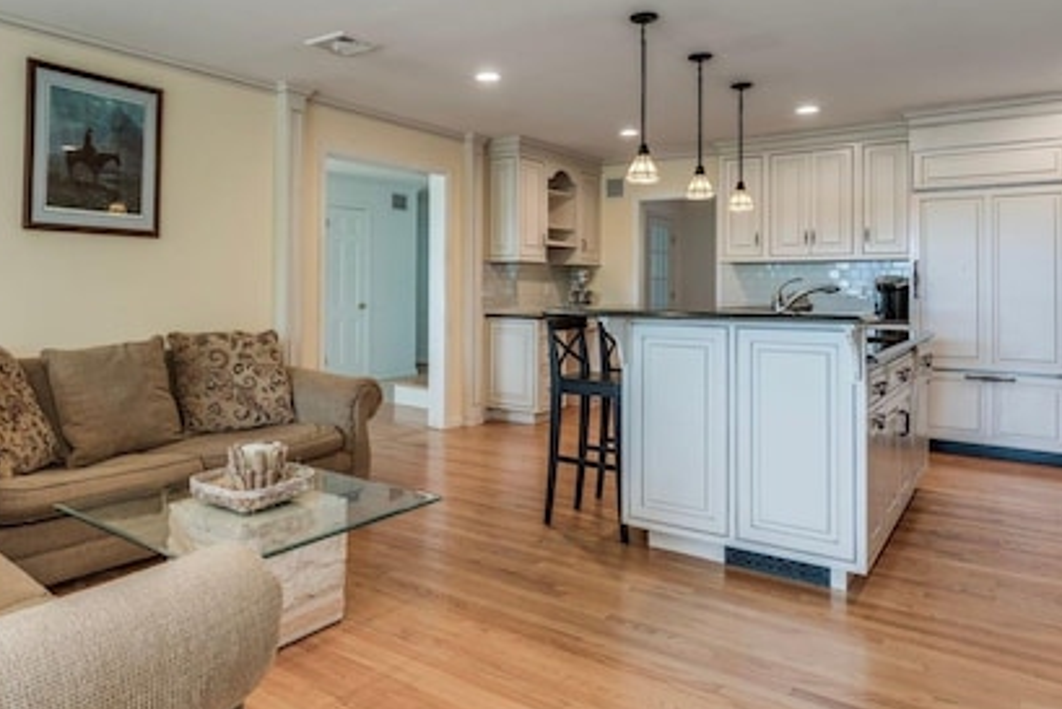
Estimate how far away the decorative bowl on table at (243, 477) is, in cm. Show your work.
Edges: (195, 499), (303, 464)
True size: about 34.7 cm
Apparent size = sqrt((303 - 195)^2 + (499 - 464)^2) = 114 px
Focal length: about 760 px
Depth = focal length * true size / apparent size = 760 * 34.7 / 114 = 231.3 cm
